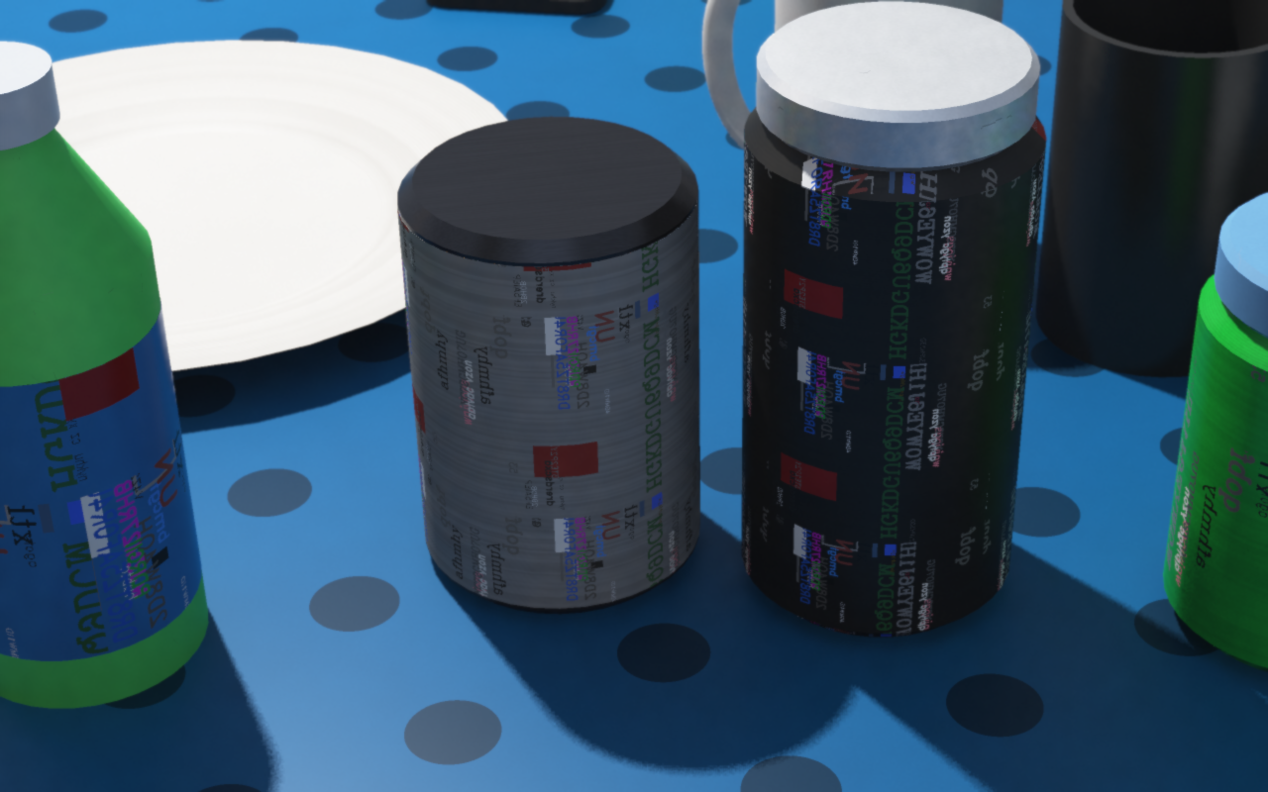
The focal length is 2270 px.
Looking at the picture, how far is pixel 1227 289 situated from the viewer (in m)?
0.525

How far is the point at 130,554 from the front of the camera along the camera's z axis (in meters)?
0.544

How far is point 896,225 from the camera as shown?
50.6cm

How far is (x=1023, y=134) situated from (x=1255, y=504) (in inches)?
4.12

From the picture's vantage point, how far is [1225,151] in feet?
2.094

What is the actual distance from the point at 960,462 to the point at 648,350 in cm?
8.0

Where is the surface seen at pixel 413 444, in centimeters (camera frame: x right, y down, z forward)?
(-6.4, 1.4, 65.5)

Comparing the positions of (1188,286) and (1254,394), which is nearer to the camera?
(1254,394)

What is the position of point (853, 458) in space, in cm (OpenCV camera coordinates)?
(5.2, 1.5, 54.1)

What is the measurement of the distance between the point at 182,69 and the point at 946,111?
1.395 ft

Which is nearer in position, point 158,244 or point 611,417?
point 611,417

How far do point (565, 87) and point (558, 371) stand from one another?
1.097ft

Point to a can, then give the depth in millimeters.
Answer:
(555, 359), 541 millimeters

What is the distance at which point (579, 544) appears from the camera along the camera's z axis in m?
0.571

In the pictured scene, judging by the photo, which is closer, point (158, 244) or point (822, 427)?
point (822, 427)

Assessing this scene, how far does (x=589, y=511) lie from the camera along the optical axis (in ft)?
1.857

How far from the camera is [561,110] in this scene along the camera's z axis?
0.841 metres

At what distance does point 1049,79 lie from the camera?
2.807 ft
